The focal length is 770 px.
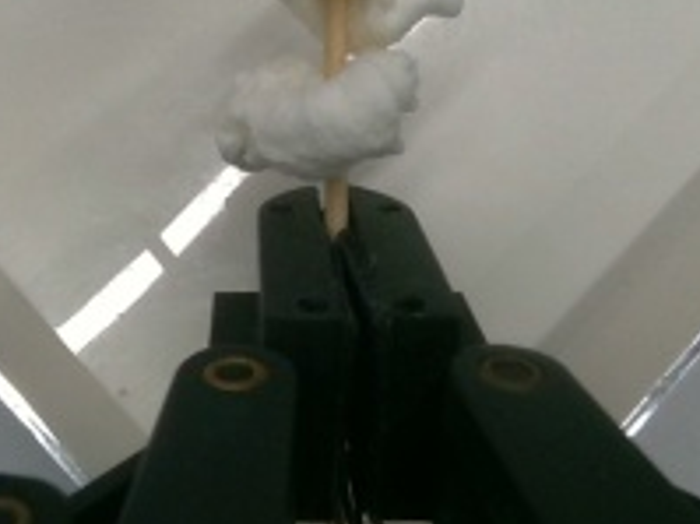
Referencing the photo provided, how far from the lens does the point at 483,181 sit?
0.417 feet

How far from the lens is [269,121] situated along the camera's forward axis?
89 millimetres

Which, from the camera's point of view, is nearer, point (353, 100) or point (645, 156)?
point (353, 100)

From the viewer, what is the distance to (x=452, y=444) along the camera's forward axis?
0.234 ft

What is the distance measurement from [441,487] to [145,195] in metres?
0.065

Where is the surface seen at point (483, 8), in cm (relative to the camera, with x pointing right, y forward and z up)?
(2.3, 13.3, 4.4)

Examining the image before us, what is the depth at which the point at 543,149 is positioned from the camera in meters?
0.130

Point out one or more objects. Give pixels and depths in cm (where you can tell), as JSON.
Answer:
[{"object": "white lumps", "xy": [321, 110], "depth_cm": 8.6}, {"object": "skewer", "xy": [335, 33]}]

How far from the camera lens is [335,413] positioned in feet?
0.259

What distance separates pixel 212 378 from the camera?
0.069 metres

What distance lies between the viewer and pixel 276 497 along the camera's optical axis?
55 millimetres

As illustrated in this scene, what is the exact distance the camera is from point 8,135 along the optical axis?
0.373 ft

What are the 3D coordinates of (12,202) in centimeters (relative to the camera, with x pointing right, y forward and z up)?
(-5.2, 11.2, 0.9)

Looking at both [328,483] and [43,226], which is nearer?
[328,483]

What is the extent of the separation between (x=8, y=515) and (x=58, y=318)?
0.058 m

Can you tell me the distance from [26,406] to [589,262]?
0.287ft

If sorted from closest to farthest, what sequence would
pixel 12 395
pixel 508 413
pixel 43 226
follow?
pixel 508 413 < pixel 12 395 < pixel 43 226
